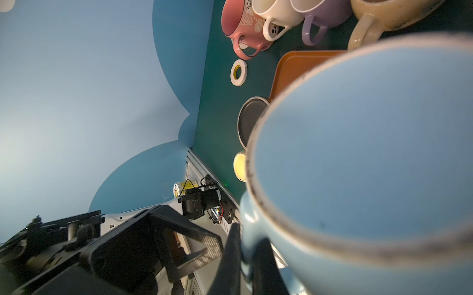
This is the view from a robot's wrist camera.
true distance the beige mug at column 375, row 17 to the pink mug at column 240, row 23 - 9in
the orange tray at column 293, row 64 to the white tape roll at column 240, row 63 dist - 7in
